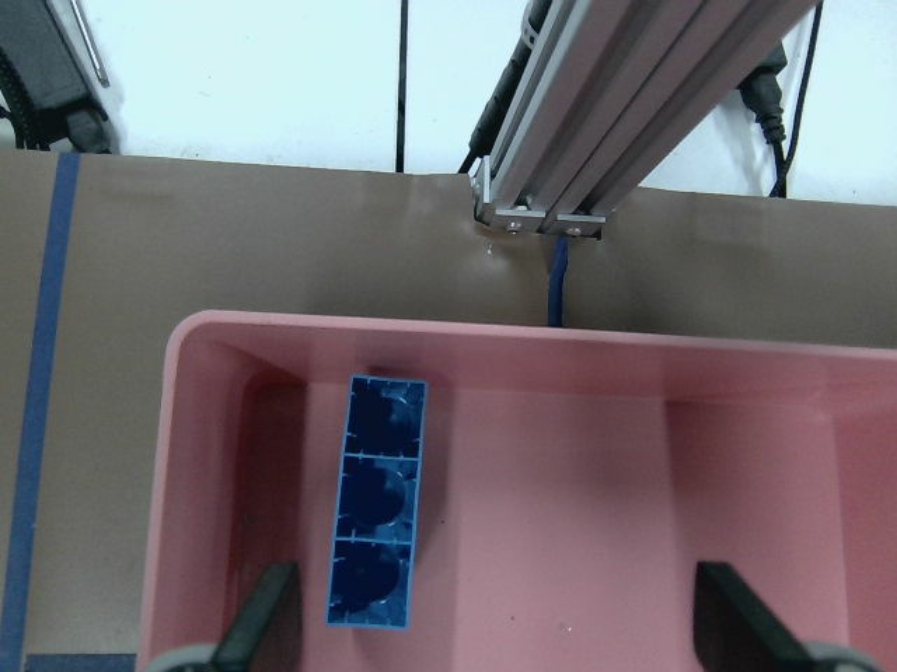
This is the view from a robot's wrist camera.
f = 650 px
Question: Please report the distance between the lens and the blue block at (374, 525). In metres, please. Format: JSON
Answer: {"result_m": 0.265}

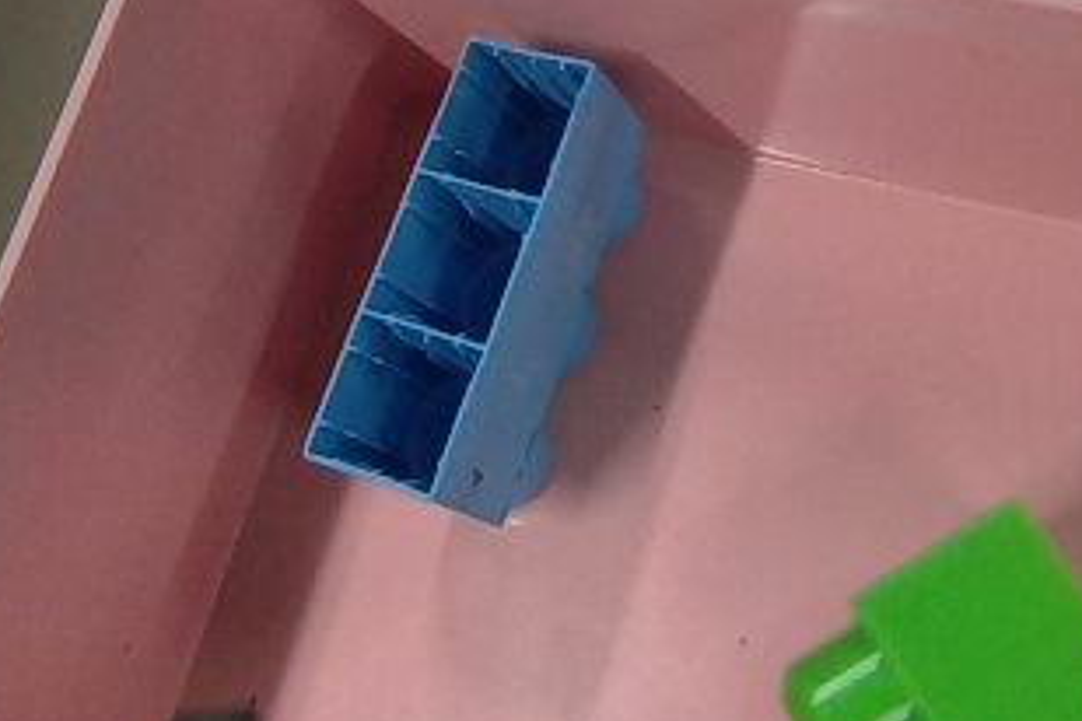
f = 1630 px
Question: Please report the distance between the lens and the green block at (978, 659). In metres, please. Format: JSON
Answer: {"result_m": 0.298}

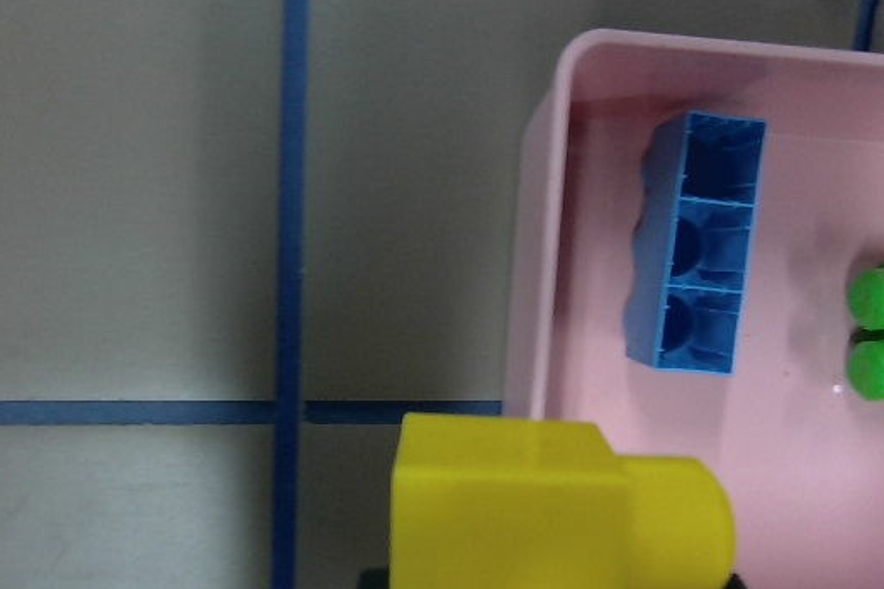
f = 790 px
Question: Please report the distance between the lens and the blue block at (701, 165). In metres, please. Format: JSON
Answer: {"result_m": 0.298}

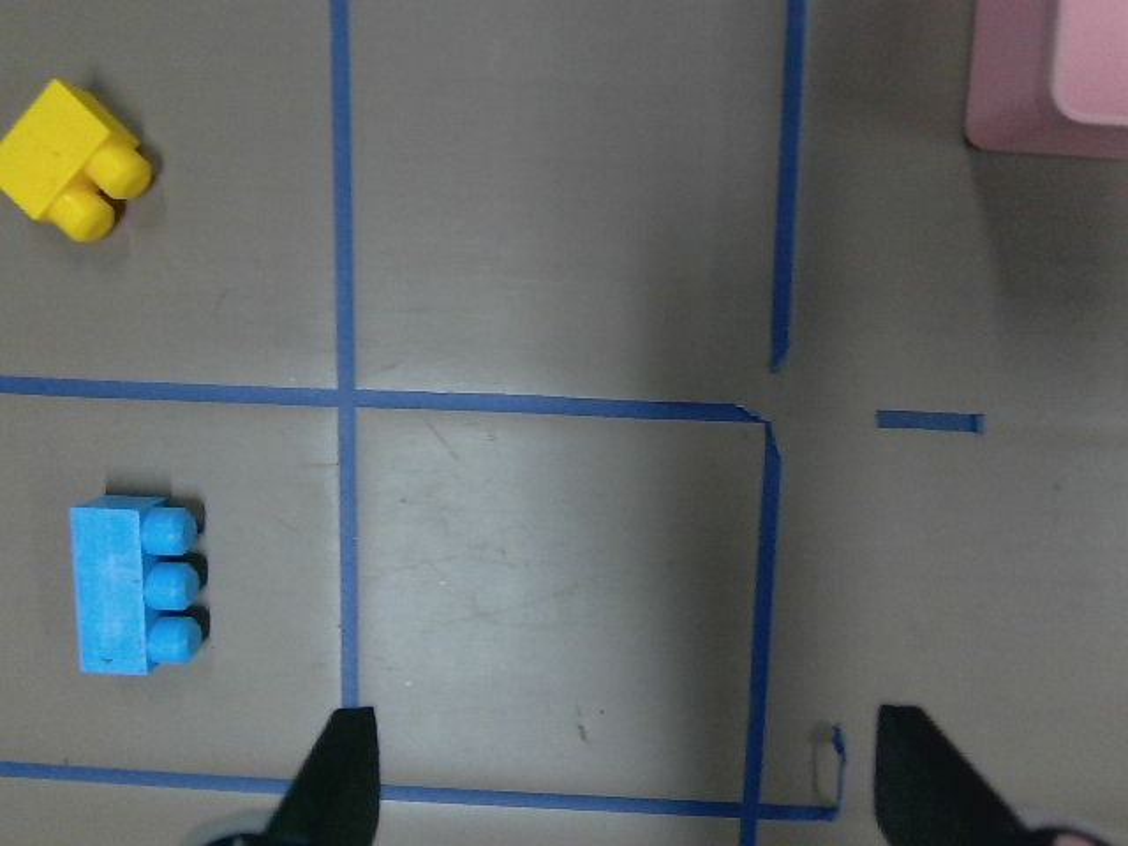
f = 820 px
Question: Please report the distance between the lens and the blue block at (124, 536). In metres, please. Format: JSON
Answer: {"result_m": 0.444}

